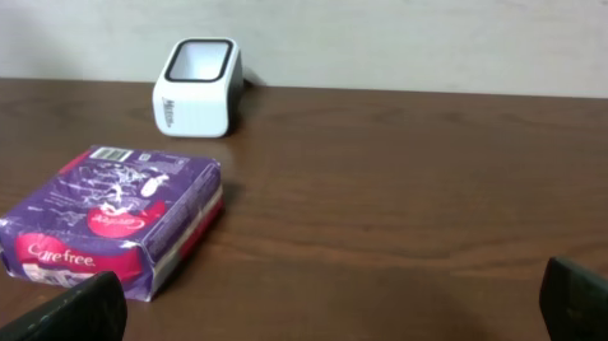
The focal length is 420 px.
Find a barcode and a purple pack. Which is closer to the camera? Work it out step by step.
Barcode: pixel (116, 154), depth ≈ 35.0 cm
Purple pack: pixel (116, 218), depth ≈ 28.1 cm
Compare the depths: 28.1 < 35.0
Answer: purple pack
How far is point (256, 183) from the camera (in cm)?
41.2
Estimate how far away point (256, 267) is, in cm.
31.8
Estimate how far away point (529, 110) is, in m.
0.55
